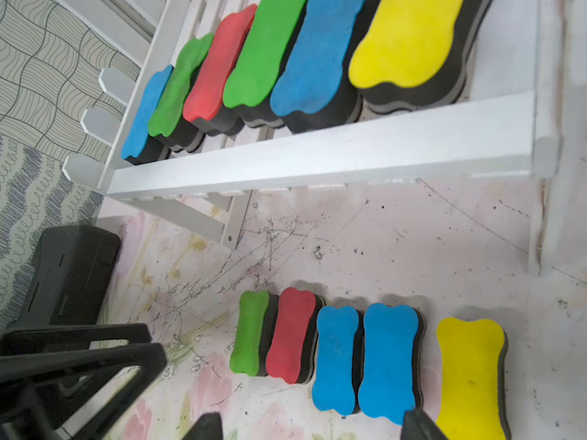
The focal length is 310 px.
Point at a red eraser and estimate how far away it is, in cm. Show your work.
Pixel: (205, 98)
Edges: (197, 118), (245, 8)
Size in the image = √((245 - 197)² + (118 - 8)²) = 120 px
Physical size ≈ 6.9 cm
Depth = focal length · physical size / size in the image = 310 · 6.9 / 120 = 17.8 cm
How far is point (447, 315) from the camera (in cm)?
21.8
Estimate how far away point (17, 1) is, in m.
0.551
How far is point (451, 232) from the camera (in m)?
0.232
